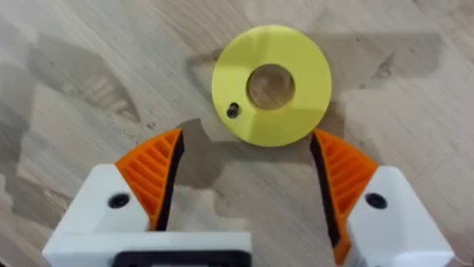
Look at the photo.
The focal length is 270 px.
Side to side, the width of the yellow disc is about 8.9 centimeters.
Checking the yellow disc against the small dark screw @ <119, 199>, the one with less depth is the small dark screw.
